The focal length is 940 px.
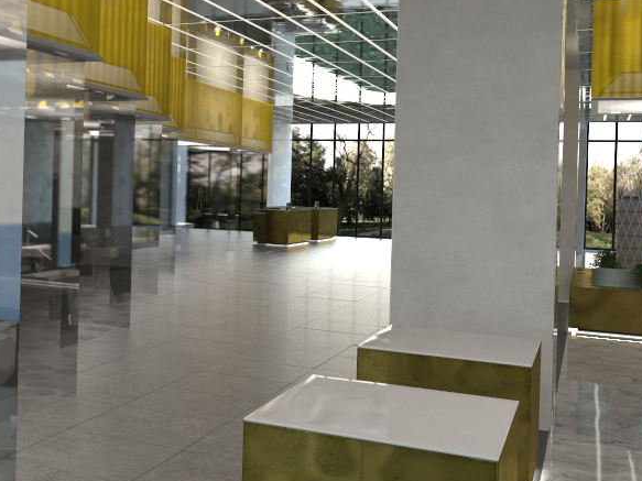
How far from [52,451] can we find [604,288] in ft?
42.1

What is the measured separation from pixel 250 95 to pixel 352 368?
23.6 metres

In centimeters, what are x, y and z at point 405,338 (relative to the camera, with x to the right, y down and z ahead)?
(68, 86, 898)

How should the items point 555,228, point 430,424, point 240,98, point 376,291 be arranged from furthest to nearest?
point 240,98
point 376,291
point 555,228
point 430,424

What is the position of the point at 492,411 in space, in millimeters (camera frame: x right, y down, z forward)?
(953, 1009, 6270)

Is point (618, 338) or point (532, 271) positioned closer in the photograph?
point (532, 271)

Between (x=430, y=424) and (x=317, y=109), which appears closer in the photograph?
(x=430, y=424)

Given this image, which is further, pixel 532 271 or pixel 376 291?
pixel 376 291

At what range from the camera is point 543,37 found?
1093cm

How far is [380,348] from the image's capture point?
27.3 feet

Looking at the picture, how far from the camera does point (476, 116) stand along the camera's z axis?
11116 millimetres

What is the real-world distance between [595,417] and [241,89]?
78.4 ft

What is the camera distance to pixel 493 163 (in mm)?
11097

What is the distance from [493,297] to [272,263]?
20.4 meters

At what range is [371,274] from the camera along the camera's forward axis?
29110mm

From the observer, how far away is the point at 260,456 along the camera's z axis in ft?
17.9

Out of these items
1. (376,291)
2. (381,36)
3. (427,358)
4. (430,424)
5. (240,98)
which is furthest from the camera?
(240,98)

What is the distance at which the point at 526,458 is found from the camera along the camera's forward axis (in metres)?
8.11

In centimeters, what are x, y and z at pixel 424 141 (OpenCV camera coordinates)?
(108, -111, 1125)

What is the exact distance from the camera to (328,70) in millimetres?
28652

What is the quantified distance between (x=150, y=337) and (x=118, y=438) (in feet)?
19.9

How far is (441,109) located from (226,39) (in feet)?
39.4

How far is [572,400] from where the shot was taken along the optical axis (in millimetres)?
12887
